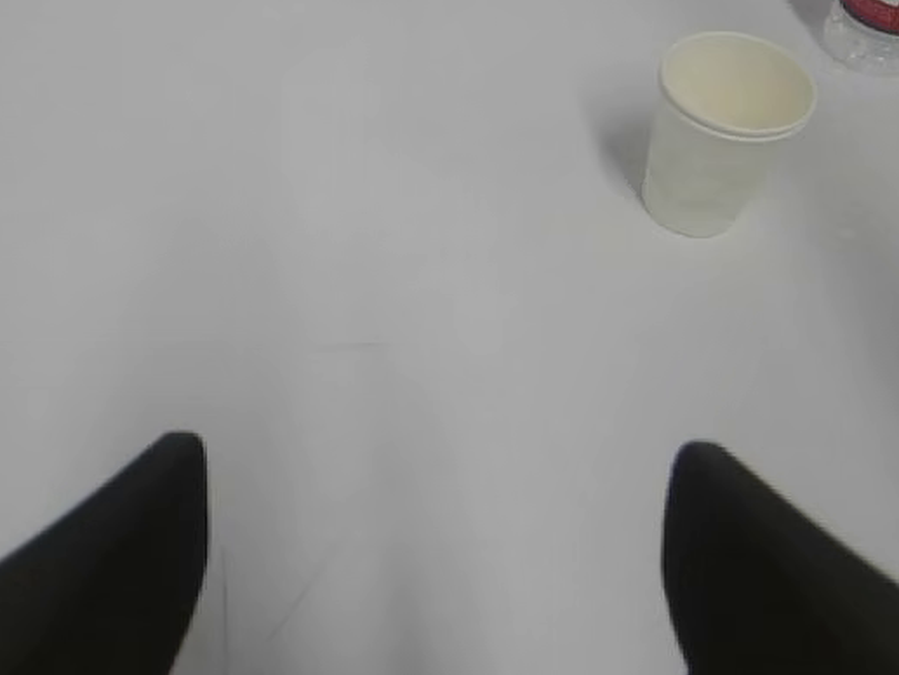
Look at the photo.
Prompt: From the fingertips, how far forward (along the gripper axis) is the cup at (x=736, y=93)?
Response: 13 in in the pointing direction.

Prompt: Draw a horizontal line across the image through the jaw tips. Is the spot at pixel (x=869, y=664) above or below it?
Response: The spot at pixel (x=869, y=664) appears below the jaw tips in the image.

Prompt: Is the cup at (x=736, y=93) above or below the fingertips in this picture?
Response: The cup at (x=736, y=93) appears above the fingertips in the picture.

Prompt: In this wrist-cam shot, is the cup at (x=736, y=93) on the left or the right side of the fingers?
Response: The cup at (x=736, y=93)? right.

